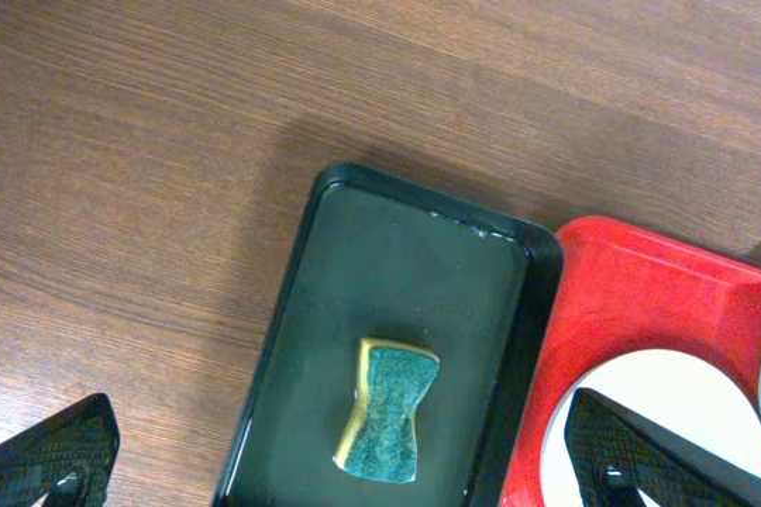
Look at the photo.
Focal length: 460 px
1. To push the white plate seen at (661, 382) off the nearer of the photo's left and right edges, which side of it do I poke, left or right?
Left.
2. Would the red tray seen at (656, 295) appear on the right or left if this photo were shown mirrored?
Left.
